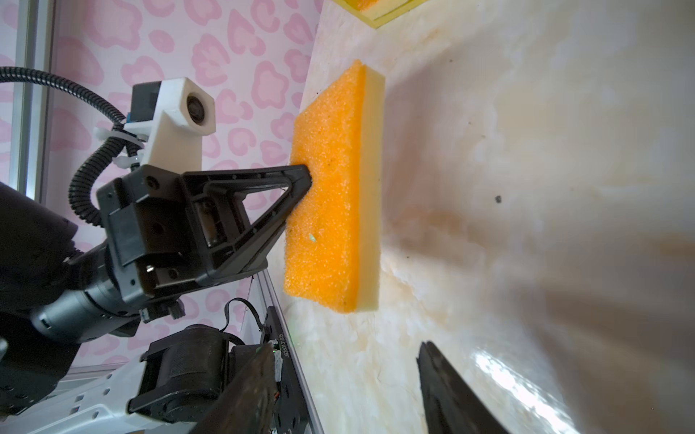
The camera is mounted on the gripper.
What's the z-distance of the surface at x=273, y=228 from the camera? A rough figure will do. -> around 0.15 m
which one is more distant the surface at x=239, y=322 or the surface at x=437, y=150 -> the surface at x=239, y=322
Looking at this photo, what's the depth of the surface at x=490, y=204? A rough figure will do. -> around 0.13 m
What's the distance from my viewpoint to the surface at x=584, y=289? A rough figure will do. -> around 0.09 m
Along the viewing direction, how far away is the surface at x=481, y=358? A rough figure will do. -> around 0.12 m
